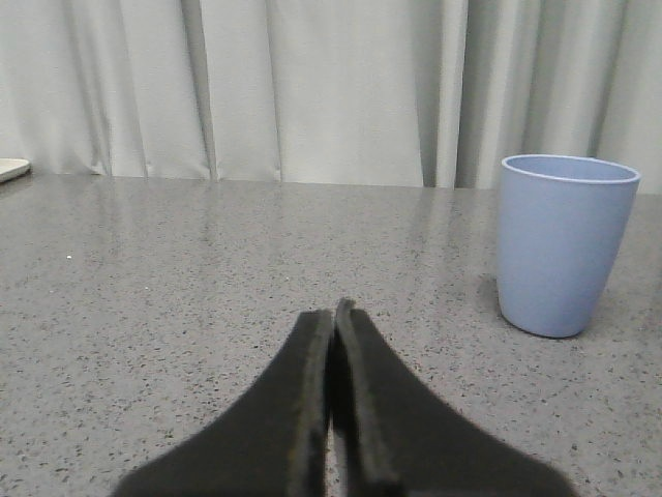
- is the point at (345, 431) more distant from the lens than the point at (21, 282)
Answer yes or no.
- No
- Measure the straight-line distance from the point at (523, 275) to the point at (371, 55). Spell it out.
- Four hundred eight millimetres
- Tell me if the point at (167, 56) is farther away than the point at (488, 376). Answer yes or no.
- Yes
